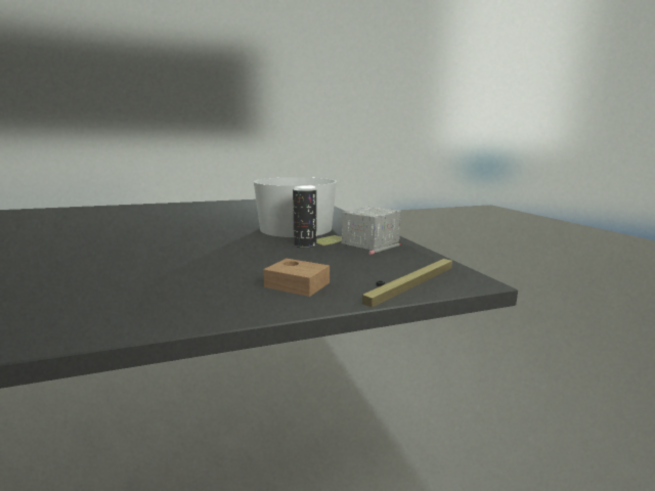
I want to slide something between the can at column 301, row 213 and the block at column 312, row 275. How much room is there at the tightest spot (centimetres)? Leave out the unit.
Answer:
17.7
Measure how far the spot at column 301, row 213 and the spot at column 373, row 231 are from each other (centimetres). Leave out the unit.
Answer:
16.1
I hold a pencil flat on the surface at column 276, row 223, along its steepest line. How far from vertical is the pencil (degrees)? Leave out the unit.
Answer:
6
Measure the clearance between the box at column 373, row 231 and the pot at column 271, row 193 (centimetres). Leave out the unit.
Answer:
8.8
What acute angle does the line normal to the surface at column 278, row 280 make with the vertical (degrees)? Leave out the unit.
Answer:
90
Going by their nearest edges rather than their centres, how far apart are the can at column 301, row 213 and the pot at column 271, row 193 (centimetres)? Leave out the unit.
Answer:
4.3
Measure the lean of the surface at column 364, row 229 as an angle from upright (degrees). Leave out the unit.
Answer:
0
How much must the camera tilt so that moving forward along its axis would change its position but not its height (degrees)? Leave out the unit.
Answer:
15
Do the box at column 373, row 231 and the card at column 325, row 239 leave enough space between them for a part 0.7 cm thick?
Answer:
yes
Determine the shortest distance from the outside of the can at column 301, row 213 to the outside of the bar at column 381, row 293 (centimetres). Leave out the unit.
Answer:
27.4
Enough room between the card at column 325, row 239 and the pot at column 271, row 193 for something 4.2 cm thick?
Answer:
no
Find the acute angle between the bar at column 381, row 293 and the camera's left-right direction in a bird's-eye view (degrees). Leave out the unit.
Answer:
47
